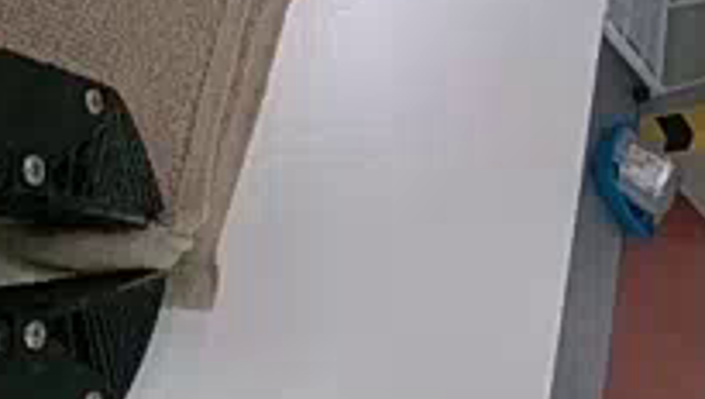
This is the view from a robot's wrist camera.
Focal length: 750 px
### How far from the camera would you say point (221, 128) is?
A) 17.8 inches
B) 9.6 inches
B)

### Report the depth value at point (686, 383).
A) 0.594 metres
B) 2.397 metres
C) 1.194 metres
B)

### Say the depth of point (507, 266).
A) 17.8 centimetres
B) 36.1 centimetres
B)

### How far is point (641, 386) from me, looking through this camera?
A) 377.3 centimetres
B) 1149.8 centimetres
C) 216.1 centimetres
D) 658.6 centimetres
C)

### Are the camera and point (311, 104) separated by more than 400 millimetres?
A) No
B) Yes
A)

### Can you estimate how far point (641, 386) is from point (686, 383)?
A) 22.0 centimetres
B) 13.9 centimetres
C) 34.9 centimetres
C)

